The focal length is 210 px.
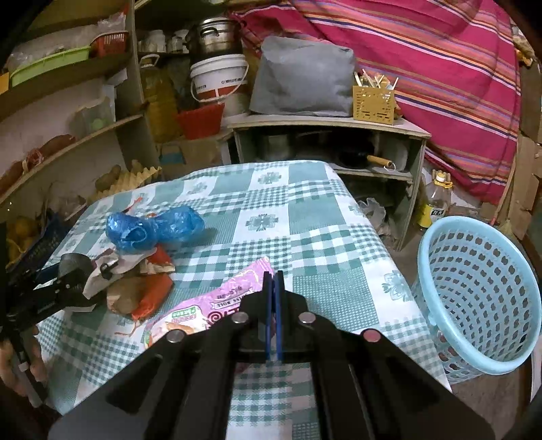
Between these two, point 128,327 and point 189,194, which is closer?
point 128,327

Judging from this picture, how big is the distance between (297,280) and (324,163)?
1.090 ft

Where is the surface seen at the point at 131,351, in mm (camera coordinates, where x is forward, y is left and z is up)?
(151, 149, -137)

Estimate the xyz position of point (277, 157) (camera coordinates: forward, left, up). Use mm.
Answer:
(888, -24, 284)

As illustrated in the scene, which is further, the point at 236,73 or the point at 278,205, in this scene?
the point at 236,73

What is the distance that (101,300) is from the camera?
0.205 meters

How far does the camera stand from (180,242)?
0.963 ft

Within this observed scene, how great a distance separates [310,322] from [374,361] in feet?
0.101

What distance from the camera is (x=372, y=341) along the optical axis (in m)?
0.061

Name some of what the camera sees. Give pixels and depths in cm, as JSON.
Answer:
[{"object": "pink wrapper", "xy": [203, 308], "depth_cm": 11.8}]

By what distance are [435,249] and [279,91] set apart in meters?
0.813

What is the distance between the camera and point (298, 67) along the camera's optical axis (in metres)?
0.630

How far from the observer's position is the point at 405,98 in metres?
0.726

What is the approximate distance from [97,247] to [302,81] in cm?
83.0

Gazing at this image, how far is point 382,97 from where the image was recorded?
55.5cm

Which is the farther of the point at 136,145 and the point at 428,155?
the point at 428,155

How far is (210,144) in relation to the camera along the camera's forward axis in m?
0.699

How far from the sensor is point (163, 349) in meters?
0.055
